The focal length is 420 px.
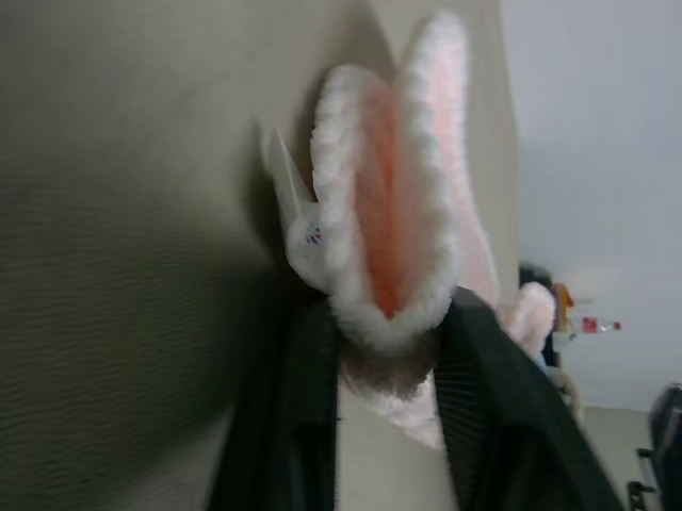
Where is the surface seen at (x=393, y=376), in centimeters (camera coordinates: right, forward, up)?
(1.0, 7.7, -2.2)

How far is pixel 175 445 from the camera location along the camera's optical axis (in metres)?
0.067

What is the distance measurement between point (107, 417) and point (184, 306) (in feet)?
0.064

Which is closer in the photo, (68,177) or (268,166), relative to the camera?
(68,177)

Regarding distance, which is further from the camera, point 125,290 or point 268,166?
point 268,166

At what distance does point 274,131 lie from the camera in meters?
0.087

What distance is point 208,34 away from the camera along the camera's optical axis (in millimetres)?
74

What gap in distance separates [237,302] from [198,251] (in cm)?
1.2

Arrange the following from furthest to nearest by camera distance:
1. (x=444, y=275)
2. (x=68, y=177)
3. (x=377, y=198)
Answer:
1. (x=377, y=198)
2. (x=444, y=275)
3. (x=68, y=177)

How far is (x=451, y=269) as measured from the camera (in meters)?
0.077

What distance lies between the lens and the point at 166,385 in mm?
66

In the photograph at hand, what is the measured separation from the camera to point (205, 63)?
0.073 m

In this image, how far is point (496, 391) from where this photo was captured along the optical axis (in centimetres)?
6.1

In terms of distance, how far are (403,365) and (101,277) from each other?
5.1 centimetres

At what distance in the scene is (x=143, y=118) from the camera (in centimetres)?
6.4

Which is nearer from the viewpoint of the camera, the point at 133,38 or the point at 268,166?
the point at 133,38

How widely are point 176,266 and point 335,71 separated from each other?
63 millimetres

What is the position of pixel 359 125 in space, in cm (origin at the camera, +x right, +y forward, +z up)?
(0.4, 9.9, 3.1)

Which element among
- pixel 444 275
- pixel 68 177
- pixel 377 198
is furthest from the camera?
pixel 377 198

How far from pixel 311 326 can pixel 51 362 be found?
3.7 centimetres

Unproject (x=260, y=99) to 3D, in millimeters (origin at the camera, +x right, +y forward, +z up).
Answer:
(-16, 85, 32)

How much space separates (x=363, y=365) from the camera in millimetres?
77
